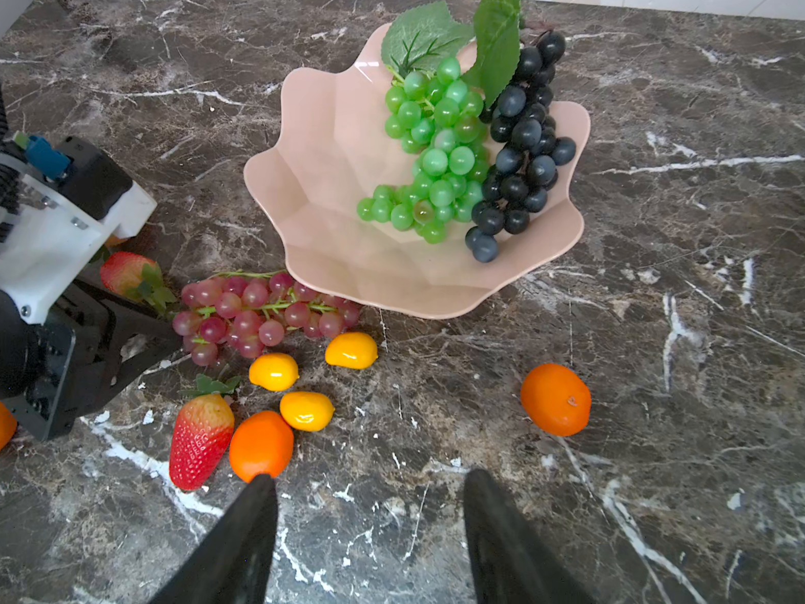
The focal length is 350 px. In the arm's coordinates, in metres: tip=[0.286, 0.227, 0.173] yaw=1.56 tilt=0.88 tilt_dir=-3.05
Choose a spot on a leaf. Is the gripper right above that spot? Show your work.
Leaf: pixel (424, 36)
Where the gripper would land: (394, 467)
Error right in the image ≈ 0.036 m
Error up in the image ≈ 0.286 m
Image right, in the arm's axes = (cos(yaw), sin(yaw)) = (cos(1.56), sin(1.56)) = (0.011, 1.000)
Image up, in the arm's axes = (-sin(yaw), cos(yaw)) = (-1.000, 0.011)
Move = error right * image right + error up * image up = 0.036 * (0.011, 1.000) + 0.286 * (-1.000, 0.011) = (-0.286, 0.039) m
Target = tip + move = (0.286, 0.227) + (-0.286, 0.039) = (0.000, 0.266) m
Length of the move = sqrt((-0.286)^2 + 0.039^2) = 0.289 m
Lined up (within 0.02 m)? 0.289 >= 0.02, so no
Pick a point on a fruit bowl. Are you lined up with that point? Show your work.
Fruit bowl: pixel (332, 156)
Where the gripper would land: (394, 467)
Error right in the image ≈ -0.048 m
Error up in the image ≈ 0.241 m
Image right, in the arm's axes = (cos(yaw), sin(yaw)) = (cos(1.56), sin(1.56)) = (0.011, 1.000)
Image up, in the arm's axes = (-sin(yaw), cos(yaw)) = (-1.000, 0.011)
Move = error right * image right + error up * image up = -0.048 * (0.011, 1.000) + 0.241 * (-1.000, 0.011) = (-0.242, -0.045) m
Target = tip + move = (0.286, 0.227) + (-0.242, -0.045) = (0.044, 0.182) m
Length of the move = sqrt((-0.242)^2 + (-0.045)^2) = 0.246 m
Lined up (within 0.02 m)? 0.246 >= 0.02, so no
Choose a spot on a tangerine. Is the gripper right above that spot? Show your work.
Tangerine: pixel (554, 389)
Where the gripper would land: (394, 467)
Error right in the image ≈ 0.107 m
Error up in the image ≈ 0.043 m
Image right, in the arm's axes = (cos(yaw), sin(yaw)) = (cos(1.56), sin(1.56)) = (0.011, 1.000)
Image up, in the arm's axes = (-sin(yaw), cos(yaw)) = (-1.000, 0.011)
Move = error right * image right + error up * image up = 0.107 * (0.011, 1.000) + 0.043 * (-1.000, 0.011) = (-0.042, 0.107) m
Target = tip + move = (0.286, 0.227) + (-0.042, 0.107) = (0.244, 0.334) m
Length of the move = sqrt((-0.042)^2 + 0.107^2) = 0.115 m
Lined up (within 0.02 m)? 0.115 >= 0.02, so no
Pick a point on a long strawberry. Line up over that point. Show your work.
Long strawberry: pixel (205, 419)
Where the gripper would land: (394, 467)
Error right in the image ≈ -0.127 m
Error up in the image ≈ 0.029 m
Image right, in the arm's axes = (cos(yaw), sin(yaw)) = (cos(1.56), sin(1.56)) = (0.011, 1.000)
Image up, in the arm's axes = (-sin(yaw), cos(yaw)) = (-1.000, 0.011)
Move = error right * image right + error up * image up = -0.127 * (0.011, 1.000) + 0.029 * (-1.000, 0.011) = (-0.030, -0.127) m
Target = tip + move = (0.286, 0.227) + (-0.030, -0.127) = (0.256, 0.100) m
Length of the move = sqrt((-0.030)^2 + (-0.127)^2) = 0.130 m
Lined up before moving (within 0.02 m)? 0.130 >= 0.02, so no
